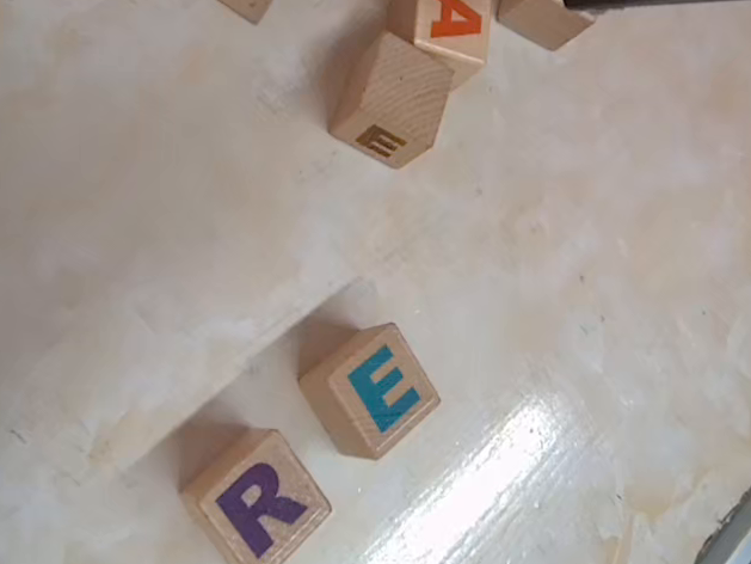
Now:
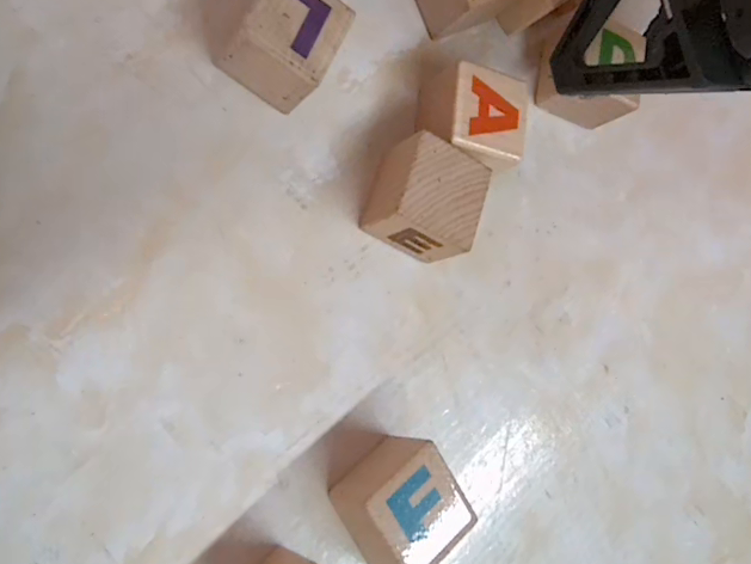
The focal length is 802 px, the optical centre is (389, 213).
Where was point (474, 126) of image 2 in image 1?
[436, 29]
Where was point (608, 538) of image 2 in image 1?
[584, 441]
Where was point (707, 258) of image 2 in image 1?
[686, 177]
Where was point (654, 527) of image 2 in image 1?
[633, 434]
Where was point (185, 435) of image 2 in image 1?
[157, 319]
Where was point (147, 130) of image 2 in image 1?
[120, 35]
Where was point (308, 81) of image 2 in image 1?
out of view
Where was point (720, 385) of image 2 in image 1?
[701, 300]
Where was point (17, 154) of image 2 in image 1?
out of view
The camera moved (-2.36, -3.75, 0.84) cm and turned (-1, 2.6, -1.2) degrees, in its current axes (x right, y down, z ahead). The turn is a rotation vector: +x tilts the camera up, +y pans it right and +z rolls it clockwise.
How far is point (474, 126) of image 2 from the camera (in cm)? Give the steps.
In image 1: (436, 29)
Lens distortion: small, but non-square pixels can throw off triangulation
Depth ≈ 27.2 cm
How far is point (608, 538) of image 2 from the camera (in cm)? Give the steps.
In image 1: (584, 441)
Lens distortion: small, but non-square pixels can throw off triangulation
Depth ≈ 30.3 cm
